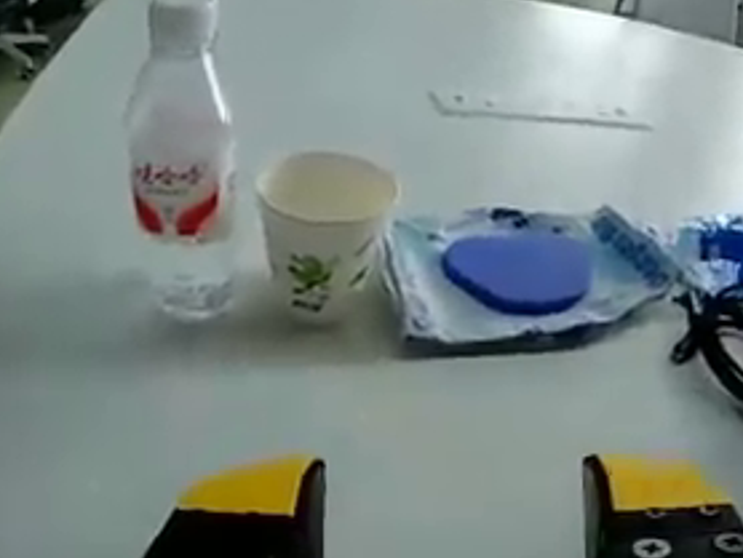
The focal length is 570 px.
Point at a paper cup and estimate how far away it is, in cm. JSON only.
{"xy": [322, 246], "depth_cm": 27.4}
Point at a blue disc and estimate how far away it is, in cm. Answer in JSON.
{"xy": [525, 273], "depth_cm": 37.5}
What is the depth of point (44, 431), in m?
0.205
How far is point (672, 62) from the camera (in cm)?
103.2
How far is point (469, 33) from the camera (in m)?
0.855
